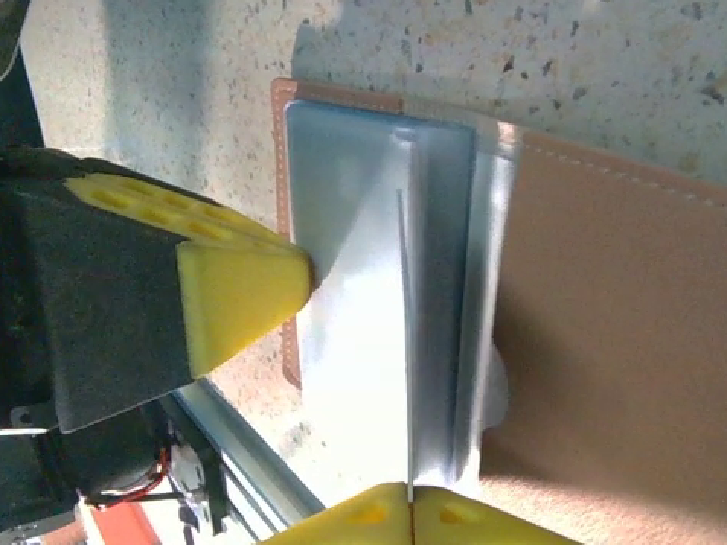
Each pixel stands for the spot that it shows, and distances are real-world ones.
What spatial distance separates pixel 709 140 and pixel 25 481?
393mm

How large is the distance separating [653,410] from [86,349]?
12.3 centimetres

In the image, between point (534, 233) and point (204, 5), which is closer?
point (534, 233)

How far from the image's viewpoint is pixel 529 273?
116 millimetres

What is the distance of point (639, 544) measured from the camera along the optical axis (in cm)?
11.0

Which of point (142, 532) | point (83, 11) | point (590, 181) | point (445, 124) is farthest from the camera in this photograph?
point (142, 532)

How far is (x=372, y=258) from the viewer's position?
0.140 meters

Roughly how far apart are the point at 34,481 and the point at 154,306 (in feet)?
0.931

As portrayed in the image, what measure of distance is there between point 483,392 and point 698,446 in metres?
0.046

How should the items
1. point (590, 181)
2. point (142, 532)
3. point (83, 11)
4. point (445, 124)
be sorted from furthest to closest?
point (142, 532)
point (83, 11)
point (445, 124)
point (590, 181)

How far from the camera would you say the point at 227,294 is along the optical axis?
0.148 meters

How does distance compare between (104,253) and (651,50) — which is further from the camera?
(104,253)

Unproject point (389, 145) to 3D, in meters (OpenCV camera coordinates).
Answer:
(0.006, -0.026, 0.125)

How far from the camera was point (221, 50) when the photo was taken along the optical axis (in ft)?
0.698

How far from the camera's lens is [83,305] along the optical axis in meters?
0.139

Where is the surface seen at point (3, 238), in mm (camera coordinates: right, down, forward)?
(-80, -7, 138)

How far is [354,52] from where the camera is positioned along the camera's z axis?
152mm

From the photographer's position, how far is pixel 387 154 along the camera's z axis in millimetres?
126

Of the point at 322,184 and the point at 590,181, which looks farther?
the point at 322,184

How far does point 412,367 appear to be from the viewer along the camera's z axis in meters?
0.131

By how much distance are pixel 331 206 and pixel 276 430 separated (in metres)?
0.147

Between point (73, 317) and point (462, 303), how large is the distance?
8.8 centimetres

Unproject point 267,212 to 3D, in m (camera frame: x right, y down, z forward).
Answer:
(-0.034, -0.021, 0.216)
